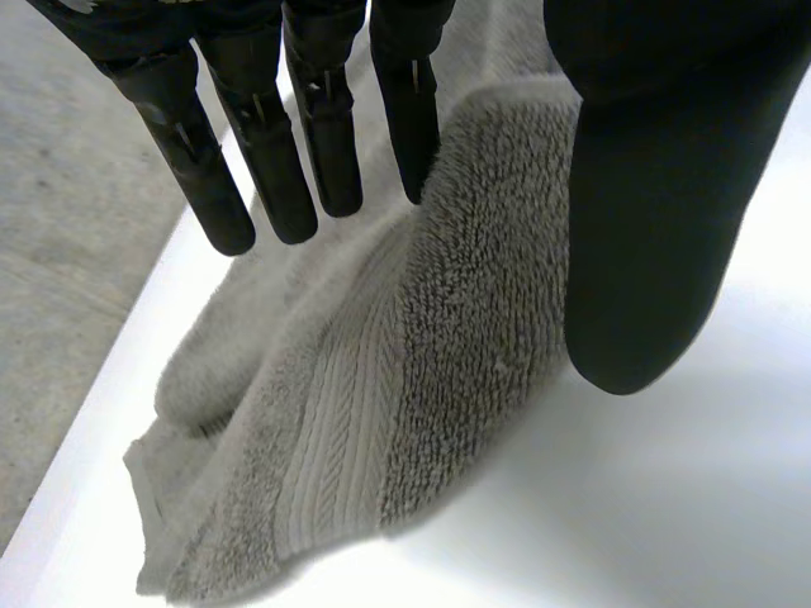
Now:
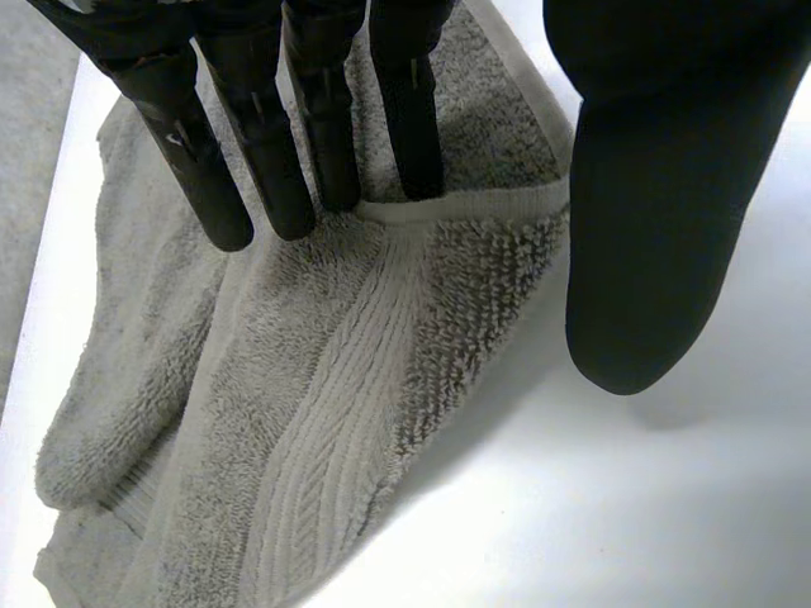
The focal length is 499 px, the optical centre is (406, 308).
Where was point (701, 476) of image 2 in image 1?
out of view
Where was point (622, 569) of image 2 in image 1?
out of view
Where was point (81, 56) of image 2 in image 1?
hidden
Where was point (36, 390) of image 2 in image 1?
[159, 310]
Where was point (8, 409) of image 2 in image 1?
[129, 321]
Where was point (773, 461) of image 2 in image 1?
out of view
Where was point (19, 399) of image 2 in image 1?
[142, 314]
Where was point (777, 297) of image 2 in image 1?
out of view
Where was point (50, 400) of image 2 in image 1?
[169, 322]
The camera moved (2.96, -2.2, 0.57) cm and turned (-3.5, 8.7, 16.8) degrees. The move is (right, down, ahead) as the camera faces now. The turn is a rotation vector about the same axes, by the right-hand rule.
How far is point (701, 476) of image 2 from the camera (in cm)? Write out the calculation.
In image 1: out of view, so can't triangulate
Estimated depth ≈ 12.6 cm
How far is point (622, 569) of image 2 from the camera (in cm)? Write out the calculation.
In image 1: out of view, so can't triangulate
Estimated depth ≈ 12.8 cm
